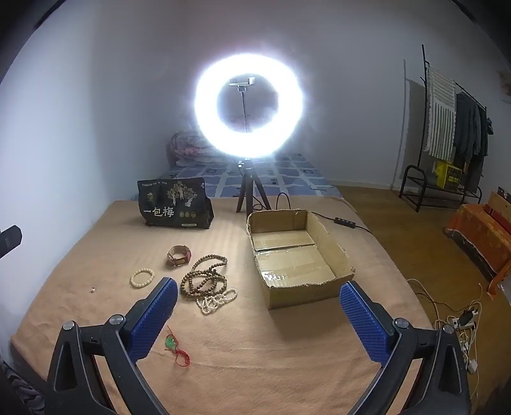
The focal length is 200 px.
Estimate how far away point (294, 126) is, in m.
0.441
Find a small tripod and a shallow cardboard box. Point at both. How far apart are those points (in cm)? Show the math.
Small tripod: at (251, 177), depth ≈ 53.5 cm
Shallow cardboard box: at (302, 265), depth ≈ 41.9 cm
Gap in the image plane ≈ 24.7 cm
Depth gap = 53.5 - 41.9 = 11.6 cm
Straight-line distance = √(gap in the image plane² + depth gap²) = √(24.7² + 11.6²) = 27.3 cm
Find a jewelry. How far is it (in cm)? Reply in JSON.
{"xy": [144, 270], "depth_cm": 40.0}
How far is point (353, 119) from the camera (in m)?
1.526
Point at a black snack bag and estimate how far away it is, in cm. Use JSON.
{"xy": [167, 202], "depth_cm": 54.6}
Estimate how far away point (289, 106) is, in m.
0.409
